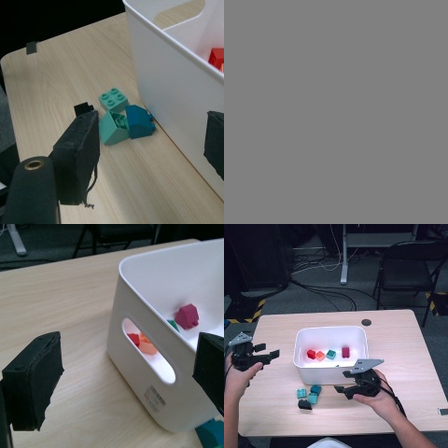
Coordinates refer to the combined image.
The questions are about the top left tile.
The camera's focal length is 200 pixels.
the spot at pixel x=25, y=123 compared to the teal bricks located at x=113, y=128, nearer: the teal bricks located at x=113, y=128
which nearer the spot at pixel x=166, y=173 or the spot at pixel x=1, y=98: the spot at pixel x=166, y=173
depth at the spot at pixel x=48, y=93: 14 inches
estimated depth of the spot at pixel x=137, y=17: 7 inches
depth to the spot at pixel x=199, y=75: 5 inches
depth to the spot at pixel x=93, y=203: 9 inches
